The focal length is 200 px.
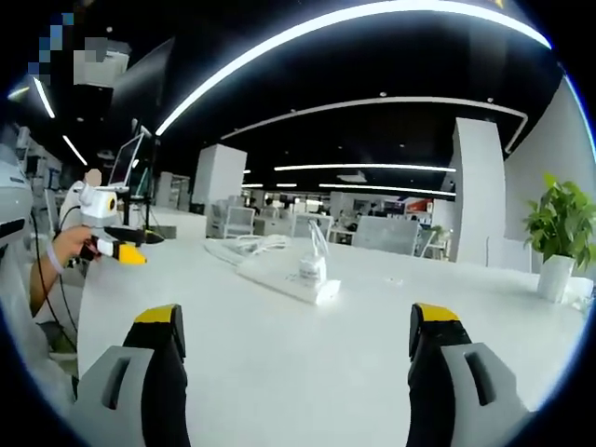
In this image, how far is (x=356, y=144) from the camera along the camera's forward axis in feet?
12.39

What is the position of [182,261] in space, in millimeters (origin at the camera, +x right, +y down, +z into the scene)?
(-286, 96, 426)

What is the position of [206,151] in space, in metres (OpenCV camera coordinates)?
(-2.401, -1.897, 4.603)

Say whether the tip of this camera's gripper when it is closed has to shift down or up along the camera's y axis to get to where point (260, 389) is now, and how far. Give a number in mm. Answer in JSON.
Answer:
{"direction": "down", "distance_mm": 81}

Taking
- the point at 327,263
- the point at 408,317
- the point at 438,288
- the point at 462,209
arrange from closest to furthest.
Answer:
the point at 408,317, the point at 438,288, the point at 327,263, the point at 462,209

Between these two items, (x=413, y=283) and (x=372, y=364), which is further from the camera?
(x=413, y=283)

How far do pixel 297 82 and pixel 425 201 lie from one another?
3.70m

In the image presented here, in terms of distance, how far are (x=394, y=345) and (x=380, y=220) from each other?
1177 mm

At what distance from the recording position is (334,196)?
15.717 feet

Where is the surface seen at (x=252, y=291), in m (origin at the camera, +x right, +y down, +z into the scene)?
(-0.079, 0.123, 0.332)

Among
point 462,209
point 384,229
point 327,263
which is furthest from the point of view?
point 462,209

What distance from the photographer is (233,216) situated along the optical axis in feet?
10.21

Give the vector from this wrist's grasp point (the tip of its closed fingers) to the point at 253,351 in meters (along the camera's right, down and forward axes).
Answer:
(-0.056, 0.077, 0.041)

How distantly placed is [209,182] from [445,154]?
529.6 cm

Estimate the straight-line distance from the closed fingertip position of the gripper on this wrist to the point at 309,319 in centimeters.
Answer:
15.3

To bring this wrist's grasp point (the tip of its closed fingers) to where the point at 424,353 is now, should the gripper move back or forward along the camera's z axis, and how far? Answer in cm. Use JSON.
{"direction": "back", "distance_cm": 6.9}

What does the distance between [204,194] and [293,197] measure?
7.413 feet

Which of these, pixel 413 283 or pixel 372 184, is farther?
pixel 372 184

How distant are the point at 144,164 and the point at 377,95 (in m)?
2.88

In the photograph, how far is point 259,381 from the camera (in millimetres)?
126

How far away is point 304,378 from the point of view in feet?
0.45

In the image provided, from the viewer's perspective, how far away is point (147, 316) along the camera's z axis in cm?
7.4

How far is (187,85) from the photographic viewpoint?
2281mm

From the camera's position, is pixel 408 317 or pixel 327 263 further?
pixel 327 263

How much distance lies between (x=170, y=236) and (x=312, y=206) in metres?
3.50

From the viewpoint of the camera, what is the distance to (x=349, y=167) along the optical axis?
4.52m

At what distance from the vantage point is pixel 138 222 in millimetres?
1485
